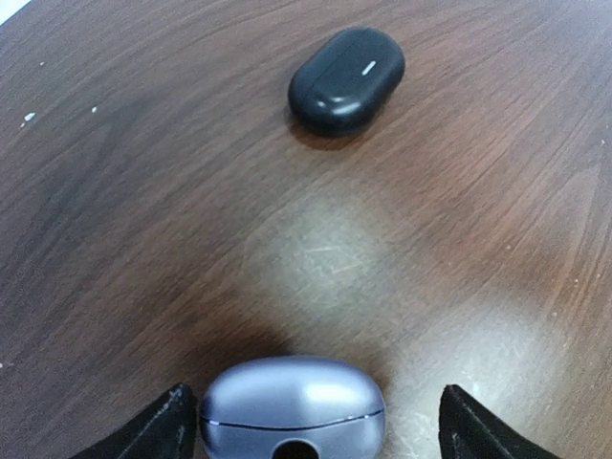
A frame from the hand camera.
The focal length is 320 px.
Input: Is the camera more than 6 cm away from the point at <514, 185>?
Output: yes
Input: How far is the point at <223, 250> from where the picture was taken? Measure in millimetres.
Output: 124 mm
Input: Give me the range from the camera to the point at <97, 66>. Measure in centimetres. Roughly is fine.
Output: 14 cm
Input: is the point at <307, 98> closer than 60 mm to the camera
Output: no
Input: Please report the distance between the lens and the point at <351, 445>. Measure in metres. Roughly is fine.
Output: 0.08 m
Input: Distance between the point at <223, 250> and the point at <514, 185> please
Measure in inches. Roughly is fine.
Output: 6 in
